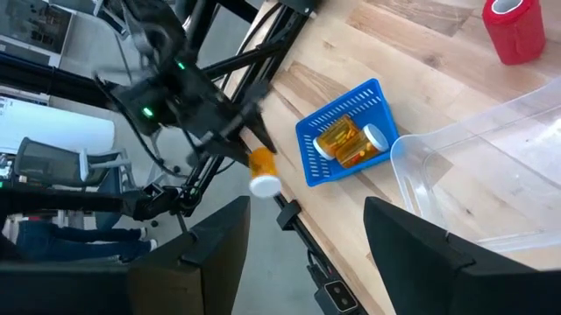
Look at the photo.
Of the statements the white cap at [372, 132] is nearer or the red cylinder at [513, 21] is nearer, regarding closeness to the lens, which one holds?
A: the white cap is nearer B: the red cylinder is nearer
B: the red cylinder is nearer
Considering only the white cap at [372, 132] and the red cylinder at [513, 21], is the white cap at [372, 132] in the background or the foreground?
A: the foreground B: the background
B: the background
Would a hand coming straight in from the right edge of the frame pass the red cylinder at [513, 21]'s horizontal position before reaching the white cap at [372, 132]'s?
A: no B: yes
B: yes
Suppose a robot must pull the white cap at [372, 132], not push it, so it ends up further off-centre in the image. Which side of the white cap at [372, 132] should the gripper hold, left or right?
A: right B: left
A: right
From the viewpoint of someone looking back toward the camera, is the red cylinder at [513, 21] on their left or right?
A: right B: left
B: left
